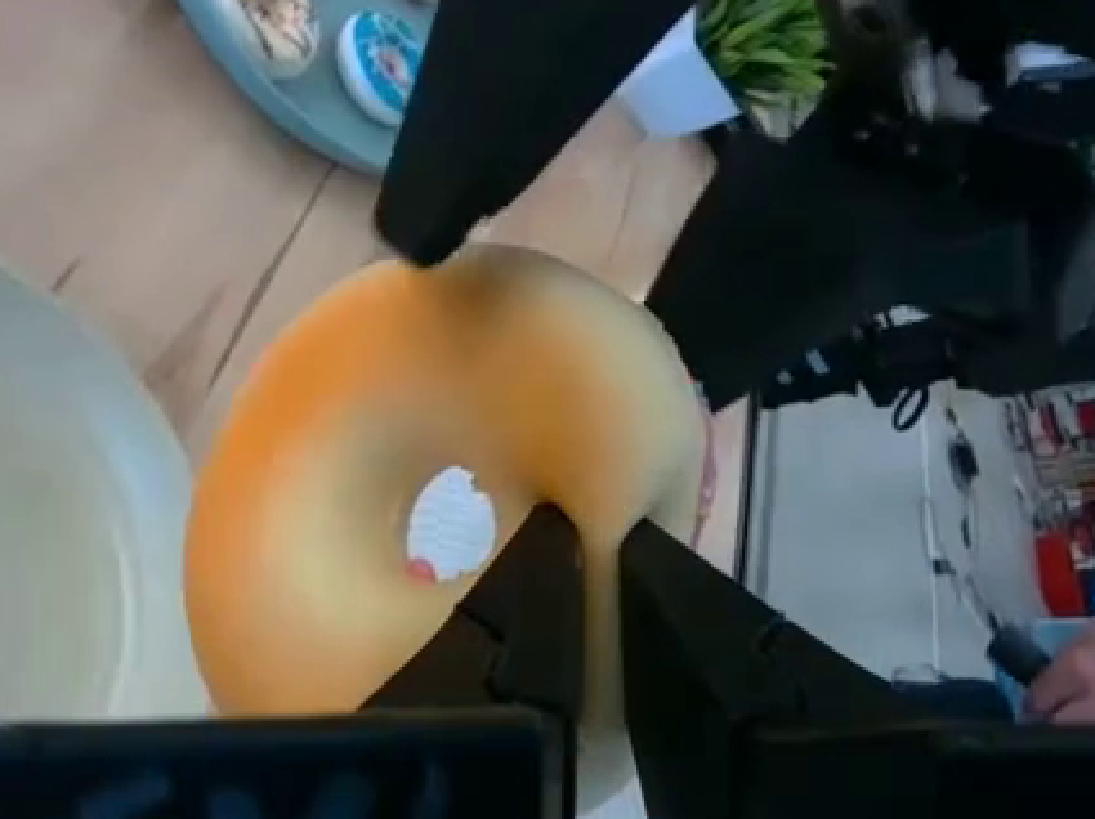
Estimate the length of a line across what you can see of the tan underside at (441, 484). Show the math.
True size ~ 7.0 cm
Edges: (200, 471), (697, 498)
Size in the image = sqrt((697 - 200)**2 + (498 - 471)**2) = 498 px
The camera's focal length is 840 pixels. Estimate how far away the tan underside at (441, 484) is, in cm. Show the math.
Distance from the camera = focal length * true size / size in the image = 840 * 7.0 / 498 = 11.8 cm
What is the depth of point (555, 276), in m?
0.115
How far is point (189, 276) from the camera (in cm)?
27.9
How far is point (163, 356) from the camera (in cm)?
26.6
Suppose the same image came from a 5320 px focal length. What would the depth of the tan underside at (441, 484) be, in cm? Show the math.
Distance from the camera = focal length * true size / size in the image = 5320 * 7.0 / 498 = 74.8 cm
